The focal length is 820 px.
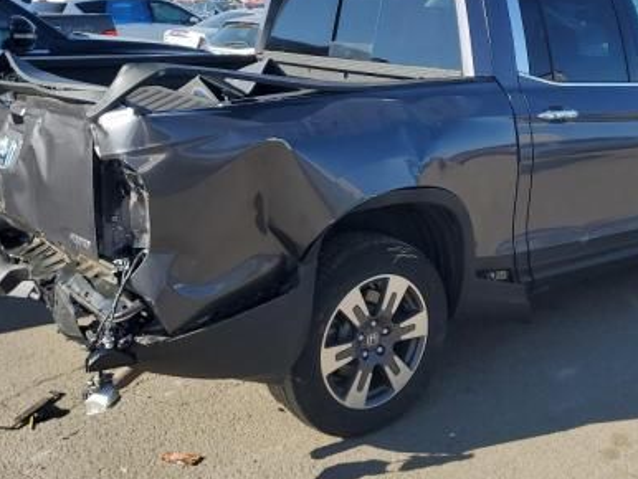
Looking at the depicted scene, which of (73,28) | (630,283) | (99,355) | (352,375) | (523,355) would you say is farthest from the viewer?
(73,28)

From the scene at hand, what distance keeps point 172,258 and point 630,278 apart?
362 centimetres

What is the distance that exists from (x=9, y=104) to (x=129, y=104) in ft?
3.13

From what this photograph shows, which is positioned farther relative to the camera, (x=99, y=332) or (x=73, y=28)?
(x=73, y=28)

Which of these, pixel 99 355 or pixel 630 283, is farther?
pixel 630 283

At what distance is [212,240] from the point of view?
2.81m

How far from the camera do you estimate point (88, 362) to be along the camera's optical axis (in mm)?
2789

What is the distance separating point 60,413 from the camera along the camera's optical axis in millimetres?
3721

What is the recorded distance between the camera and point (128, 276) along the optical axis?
2784 mm

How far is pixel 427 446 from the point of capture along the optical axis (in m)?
3.40

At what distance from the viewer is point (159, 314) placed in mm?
2801

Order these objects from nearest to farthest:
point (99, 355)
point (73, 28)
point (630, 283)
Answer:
point (99, 355), point (630, 283), point (73, 28)

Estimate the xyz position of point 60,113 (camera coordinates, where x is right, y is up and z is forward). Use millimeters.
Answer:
(-930, 460, 3015)

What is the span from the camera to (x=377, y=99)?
3.20m

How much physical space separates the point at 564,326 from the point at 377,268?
176 centimetres

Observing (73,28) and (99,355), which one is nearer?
(99,355)

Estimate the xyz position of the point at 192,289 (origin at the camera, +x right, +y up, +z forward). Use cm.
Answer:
(-42, -17, 282)

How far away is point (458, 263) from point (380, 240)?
0.49 metres

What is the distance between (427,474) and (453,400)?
621 millimetres

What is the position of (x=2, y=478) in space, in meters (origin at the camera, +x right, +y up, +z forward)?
(-1.18, -0.89, 3.25)

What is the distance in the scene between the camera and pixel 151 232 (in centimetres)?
272

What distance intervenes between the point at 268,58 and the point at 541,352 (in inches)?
89.5

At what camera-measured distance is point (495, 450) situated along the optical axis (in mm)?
3366
